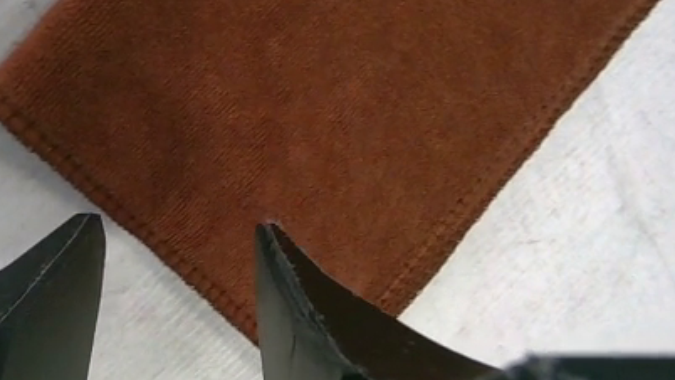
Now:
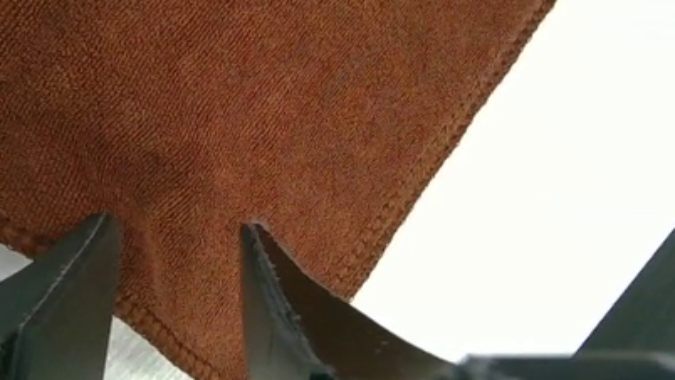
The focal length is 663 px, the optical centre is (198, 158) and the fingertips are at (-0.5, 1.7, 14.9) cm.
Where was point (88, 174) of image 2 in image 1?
[161, 141]
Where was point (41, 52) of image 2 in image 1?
[141, 27]
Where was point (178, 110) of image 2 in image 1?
[259, 88]
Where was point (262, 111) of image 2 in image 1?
[341, 97]
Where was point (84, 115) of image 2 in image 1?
[172, 85]
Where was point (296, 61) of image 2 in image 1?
[377, 50]
